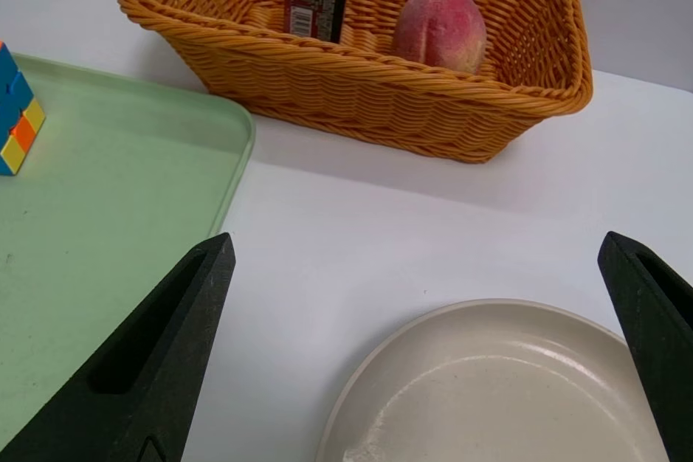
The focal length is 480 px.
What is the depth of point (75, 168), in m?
0.313
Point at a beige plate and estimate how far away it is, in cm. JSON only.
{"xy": [492, 425], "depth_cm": 25.5}
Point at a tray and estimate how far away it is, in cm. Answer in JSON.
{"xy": [36, 249], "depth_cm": 27.7}
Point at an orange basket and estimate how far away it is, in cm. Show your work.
Pixel: (364, 94)
Edges: (202, 81), (591, 81)
Apparent size = 591 - 202 = 389 px
Real size ~ 26.4 cm
Depth = focal length * real size / apparent size = 480 * 26.4 / 389 = 32.6 cm
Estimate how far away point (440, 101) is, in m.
0.303
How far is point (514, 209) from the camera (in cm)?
35.9
